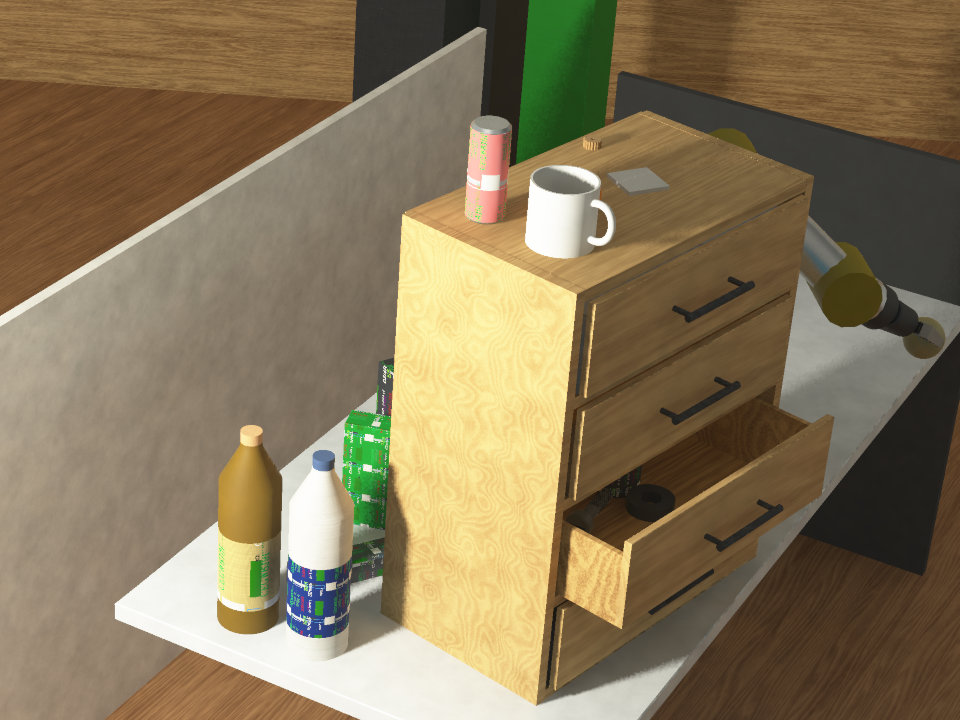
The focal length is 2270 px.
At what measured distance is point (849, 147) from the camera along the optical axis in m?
4.196

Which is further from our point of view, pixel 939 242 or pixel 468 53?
pixel 468 53

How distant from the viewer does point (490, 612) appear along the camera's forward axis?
3102 millimetres

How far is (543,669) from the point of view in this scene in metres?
3.081

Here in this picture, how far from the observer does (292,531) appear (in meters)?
3.075

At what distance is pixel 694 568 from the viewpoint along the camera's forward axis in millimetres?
3070

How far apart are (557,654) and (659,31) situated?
3455mm

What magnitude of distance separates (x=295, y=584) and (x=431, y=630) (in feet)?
0.720

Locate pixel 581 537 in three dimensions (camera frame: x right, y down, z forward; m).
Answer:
(0.133, 0.233, 2.971)

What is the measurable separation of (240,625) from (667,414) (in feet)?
2.237

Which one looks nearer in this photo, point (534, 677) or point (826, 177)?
point (534, 677)

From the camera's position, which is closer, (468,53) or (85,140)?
(468,53)

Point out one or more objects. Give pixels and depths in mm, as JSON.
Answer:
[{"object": "can", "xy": [488, 169], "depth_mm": 2897}, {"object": "bottle", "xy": [249, 538], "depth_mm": 3120}]

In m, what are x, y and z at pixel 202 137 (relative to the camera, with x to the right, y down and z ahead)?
(-0.746, -0.598, 6.093)

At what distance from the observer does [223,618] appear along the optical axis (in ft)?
10.512

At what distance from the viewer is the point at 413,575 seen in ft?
10.453

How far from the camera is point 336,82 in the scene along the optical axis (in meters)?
6.337

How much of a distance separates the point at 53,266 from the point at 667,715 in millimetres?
2083
